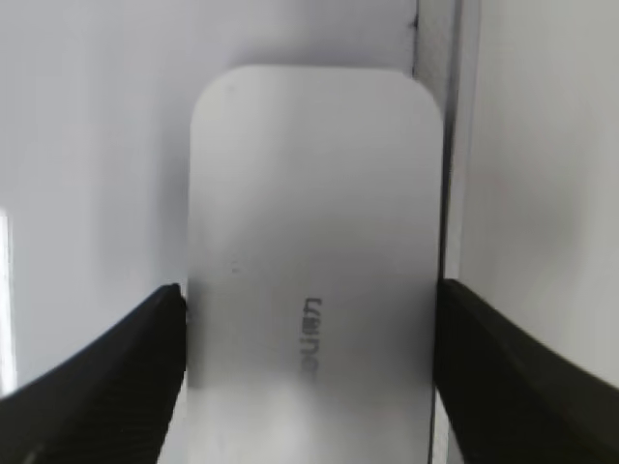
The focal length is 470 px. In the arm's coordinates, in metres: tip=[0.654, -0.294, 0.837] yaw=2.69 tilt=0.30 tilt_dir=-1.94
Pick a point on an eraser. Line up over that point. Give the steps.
Eraser: at (313, 222)
Going straight down, the gripper lands at: (307, 313)
Offset right in the picture ≈ 0.001 m
Offset up in the picture ≈ 0.025 m
Picture right, in the arm's axes = (cos(yaw), sin(yaw)) = (cos(2.69), sin(2.69)) = (-0.900, 0.436)
Picture up, in the arm's axes = (-sin(yaw), cos(yaw)) = (-0.436, -0.900)
Move = offset right * picture right + offset up * picture up = 0.001 * (-0.900, 0.436) + 0.025 * (-0.436, -0.900) = (-0.012, -0.022) m
New position = tip + move = (0.654, -0.294) + (-0.012, -0.022) = (0.642, -0.316) m
Distance to move = sqrt((-0.012)^2 + (-0.022)^2) = 0.025 m
Already lined up (within 0.02 m)? 0.025 >= 0.02, so no
